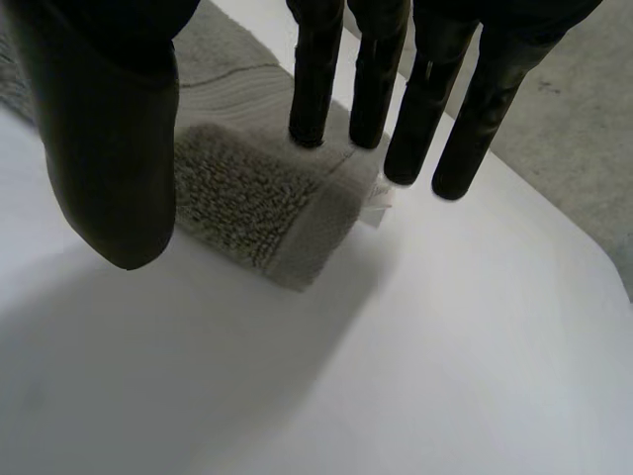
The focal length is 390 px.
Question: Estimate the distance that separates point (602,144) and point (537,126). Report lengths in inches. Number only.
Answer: 3.3

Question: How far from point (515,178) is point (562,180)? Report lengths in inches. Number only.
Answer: 2.7

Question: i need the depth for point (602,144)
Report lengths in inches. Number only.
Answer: 20.3

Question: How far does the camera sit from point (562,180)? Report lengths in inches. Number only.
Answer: 21.7

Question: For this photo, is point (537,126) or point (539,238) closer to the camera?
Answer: point (539,238)

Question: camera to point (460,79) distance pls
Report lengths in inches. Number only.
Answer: 21.9

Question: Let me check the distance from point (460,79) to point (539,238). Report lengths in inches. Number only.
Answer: 9.9

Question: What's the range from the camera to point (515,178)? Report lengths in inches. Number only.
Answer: 21.6

